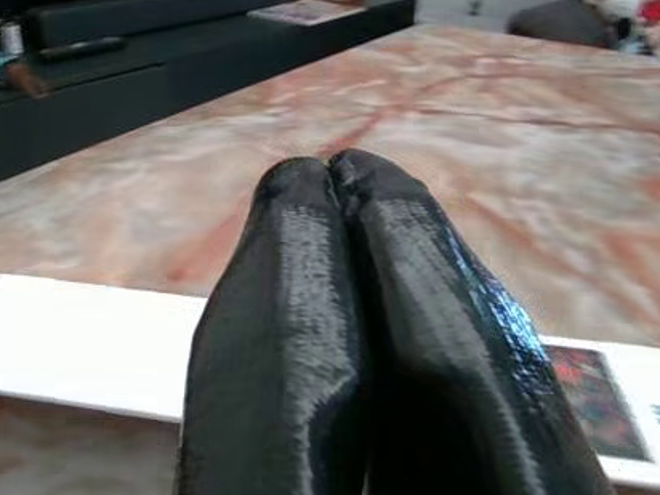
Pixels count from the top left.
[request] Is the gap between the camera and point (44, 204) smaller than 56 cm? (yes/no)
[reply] yes
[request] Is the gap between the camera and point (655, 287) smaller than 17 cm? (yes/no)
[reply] no
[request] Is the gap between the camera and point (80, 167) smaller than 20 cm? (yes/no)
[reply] no
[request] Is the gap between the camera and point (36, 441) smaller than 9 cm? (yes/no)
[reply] no
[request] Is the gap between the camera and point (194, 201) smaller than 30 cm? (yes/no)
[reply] no
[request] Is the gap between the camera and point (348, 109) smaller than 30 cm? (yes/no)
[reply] no
